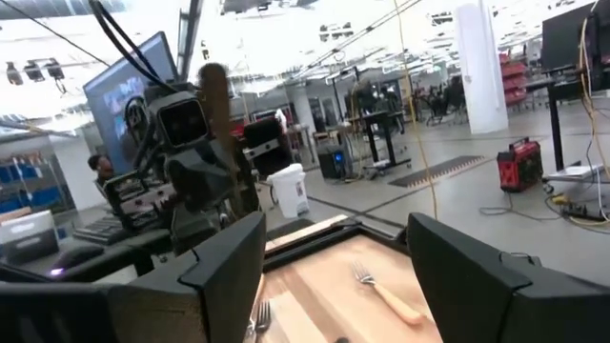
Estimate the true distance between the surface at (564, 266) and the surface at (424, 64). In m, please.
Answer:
~4.84 meters.
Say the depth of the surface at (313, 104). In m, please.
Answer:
~5.58 meters.
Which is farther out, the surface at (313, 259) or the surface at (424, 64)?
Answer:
The surface at (424, 64).
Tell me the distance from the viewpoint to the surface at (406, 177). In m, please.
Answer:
~4.25 meters.
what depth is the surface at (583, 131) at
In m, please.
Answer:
~3.73 meters.
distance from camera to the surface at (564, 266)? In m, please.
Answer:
~1.73 meters.
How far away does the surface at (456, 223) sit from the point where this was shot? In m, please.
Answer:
~2.59 meters.
